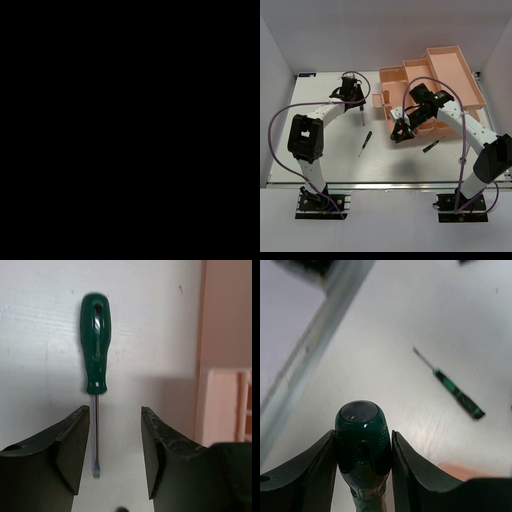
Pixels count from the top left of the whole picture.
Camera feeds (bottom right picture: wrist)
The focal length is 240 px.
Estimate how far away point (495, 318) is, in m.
0.395
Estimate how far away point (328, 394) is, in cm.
36.1
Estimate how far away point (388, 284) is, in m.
0.401
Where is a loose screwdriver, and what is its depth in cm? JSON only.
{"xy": [455, 392], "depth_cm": 36.3}
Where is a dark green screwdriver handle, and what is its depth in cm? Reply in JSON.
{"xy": [361, 419], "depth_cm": 12.1}
